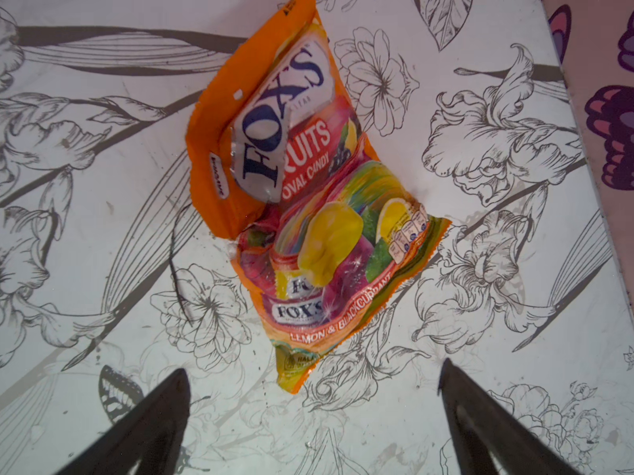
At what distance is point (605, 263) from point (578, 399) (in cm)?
10.2

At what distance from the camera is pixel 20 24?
14.5 centimetres

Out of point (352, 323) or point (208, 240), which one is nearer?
point (352, 323)

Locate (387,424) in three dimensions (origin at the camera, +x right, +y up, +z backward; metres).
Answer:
(0.049, -0.123, -0.191)

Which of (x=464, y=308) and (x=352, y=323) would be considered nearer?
(x=352, y=323)

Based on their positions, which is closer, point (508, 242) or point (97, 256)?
point (97, 256)

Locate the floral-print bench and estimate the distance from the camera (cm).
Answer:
(44,308), 15.5 cm

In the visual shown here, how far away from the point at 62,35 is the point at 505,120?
28.4 cm

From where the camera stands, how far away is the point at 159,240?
162mm

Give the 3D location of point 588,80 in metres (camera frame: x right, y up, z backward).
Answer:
(0.236, 0.128, -0.232)

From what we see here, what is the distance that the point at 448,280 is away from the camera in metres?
0.19

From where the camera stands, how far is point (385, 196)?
0.15m

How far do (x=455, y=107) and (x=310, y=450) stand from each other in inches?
9.51

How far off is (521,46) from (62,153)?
1.005 feet

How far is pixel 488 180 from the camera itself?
0.19m

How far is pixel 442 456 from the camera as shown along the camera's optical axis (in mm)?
199

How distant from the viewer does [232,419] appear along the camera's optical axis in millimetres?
175

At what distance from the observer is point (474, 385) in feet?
0.27
